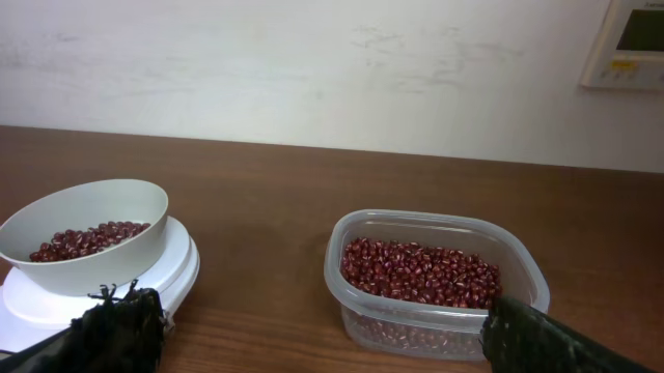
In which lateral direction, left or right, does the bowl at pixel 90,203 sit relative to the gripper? left
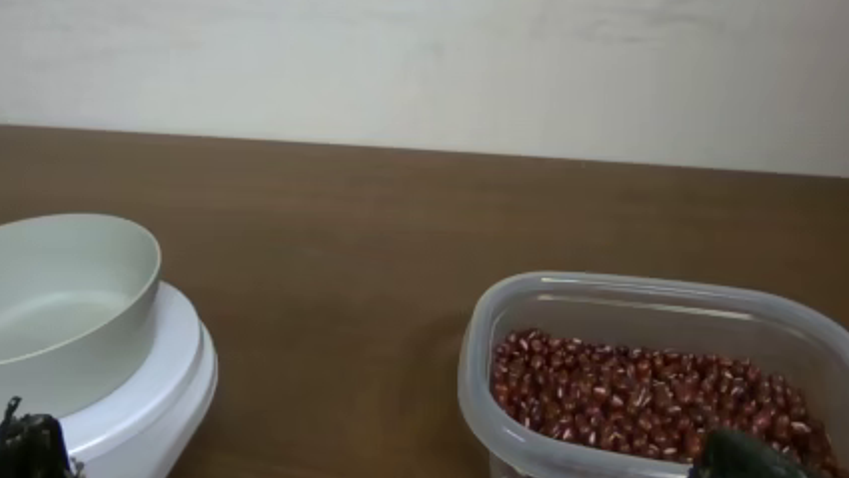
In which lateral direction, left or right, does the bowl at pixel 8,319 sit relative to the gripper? left
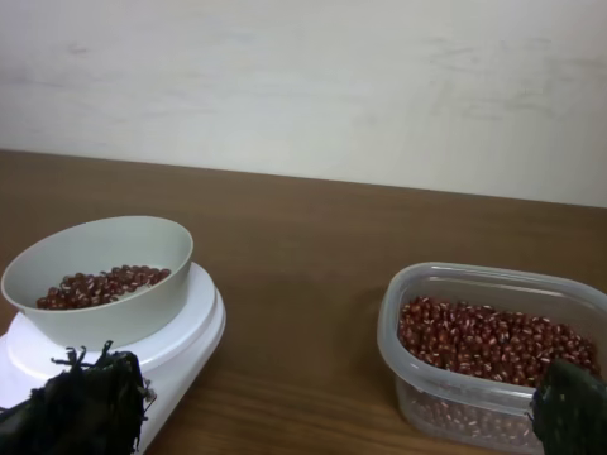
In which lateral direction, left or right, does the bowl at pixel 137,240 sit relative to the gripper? left
